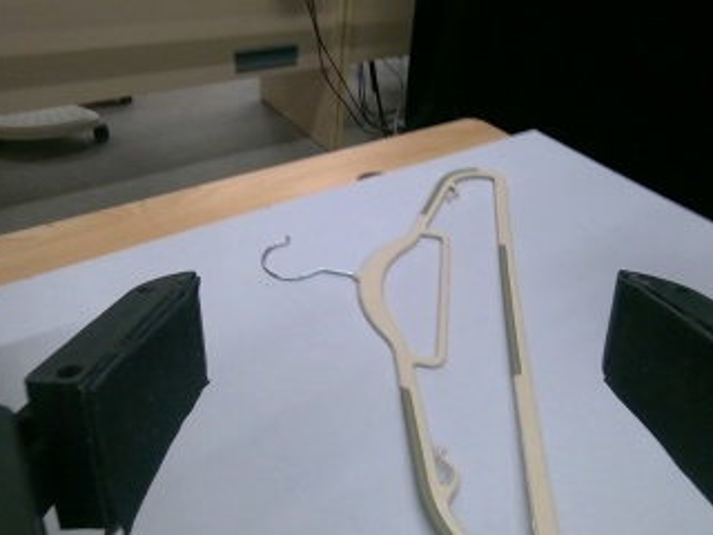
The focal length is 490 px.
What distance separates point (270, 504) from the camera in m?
0.251

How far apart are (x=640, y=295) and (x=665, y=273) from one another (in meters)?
0.411

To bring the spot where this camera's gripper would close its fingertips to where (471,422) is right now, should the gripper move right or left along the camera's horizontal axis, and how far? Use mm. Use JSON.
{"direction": "right", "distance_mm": 62}

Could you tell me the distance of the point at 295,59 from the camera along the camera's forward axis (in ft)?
5.040

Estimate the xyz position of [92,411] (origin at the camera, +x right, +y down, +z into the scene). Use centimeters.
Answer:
(-3.3, 1.8, 6.0)

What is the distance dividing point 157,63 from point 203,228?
1.108 meters

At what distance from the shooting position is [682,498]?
0.272 meters

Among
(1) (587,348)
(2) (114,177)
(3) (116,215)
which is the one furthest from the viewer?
(2) (114,177)

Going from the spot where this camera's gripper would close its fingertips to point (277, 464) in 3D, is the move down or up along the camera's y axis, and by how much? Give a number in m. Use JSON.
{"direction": "down", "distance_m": 0.102}

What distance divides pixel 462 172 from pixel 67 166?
5.054 ft

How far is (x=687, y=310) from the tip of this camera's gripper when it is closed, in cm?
5.7

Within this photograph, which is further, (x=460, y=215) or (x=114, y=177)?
(x=114, y=177)

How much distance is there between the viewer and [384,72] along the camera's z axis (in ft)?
6.630

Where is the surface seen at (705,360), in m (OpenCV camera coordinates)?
(0.054, 0.014, 0.074)

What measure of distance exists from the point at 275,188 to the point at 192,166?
4.170 feet

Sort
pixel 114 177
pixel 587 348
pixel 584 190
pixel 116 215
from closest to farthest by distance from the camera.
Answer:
pixel 587 348
pixel 116 215
pixel 584 190
pixel 114 177

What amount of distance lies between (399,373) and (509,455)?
8.2 cm

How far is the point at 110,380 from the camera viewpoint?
6.4cm

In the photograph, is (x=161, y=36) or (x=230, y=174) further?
(x=230, y=174)

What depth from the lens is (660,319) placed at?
83mm

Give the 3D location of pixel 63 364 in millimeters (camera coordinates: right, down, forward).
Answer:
(-38, 13, 63)

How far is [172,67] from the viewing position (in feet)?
4.402

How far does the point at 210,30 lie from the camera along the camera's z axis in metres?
1.339

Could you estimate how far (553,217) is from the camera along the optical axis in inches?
19.18

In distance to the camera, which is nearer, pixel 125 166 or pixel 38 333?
pixel 38 333

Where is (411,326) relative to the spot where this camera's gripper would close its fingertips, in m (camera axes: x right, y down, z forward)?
(0.031, 0.036, 0.243)

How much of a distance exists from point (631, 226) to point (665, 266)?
0.063m
